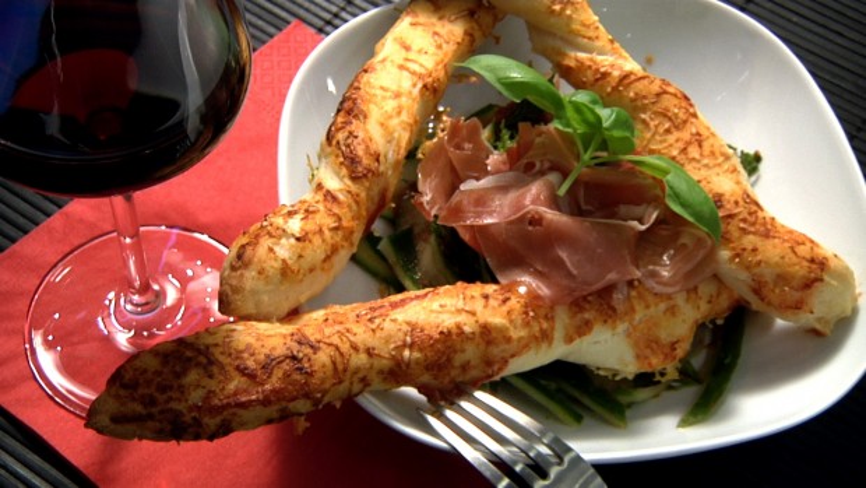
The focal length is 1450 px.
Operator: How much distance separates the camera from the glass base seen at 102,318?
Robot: about 47.9 cm
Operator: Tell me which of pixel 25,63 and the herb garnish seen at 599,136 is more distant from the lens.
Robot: the herb garnish seen at 599,136
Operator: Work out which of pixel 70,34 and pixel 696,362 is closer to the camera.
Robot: pixel 70,34
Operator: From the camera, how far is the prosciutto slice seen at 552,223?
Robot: about 44.3 cm
